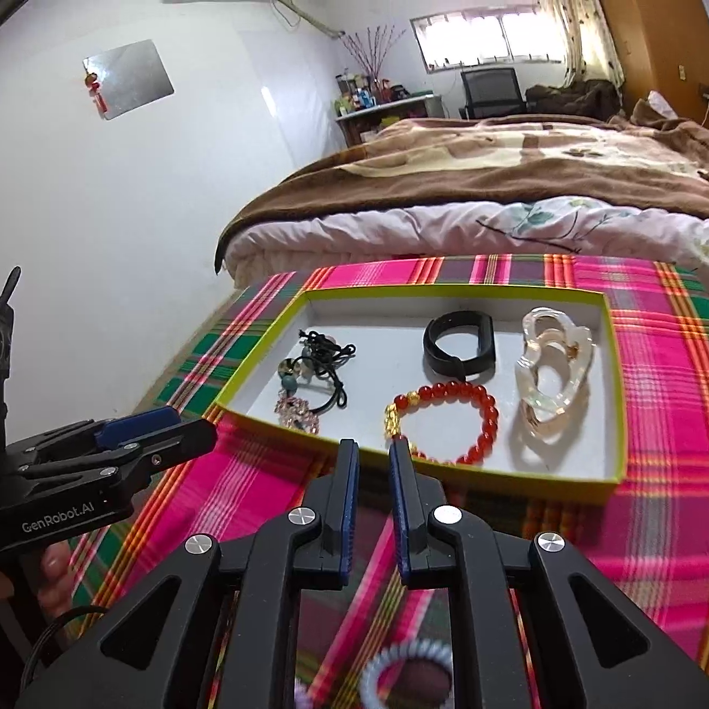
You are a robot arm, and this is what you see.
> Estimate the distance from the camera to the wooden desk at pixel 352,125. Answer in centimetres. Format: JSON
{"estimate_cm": 214.9}
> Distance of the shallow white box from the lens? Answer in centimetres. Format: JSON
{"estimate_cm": 30.0}
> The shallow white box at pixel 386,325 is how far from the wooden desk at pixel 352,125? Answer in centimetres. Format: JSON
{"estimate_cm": 263.0}
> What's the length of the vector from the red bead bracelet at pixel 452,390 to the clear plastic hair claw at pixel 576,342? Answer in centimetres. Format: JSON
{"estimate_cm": 8.9}
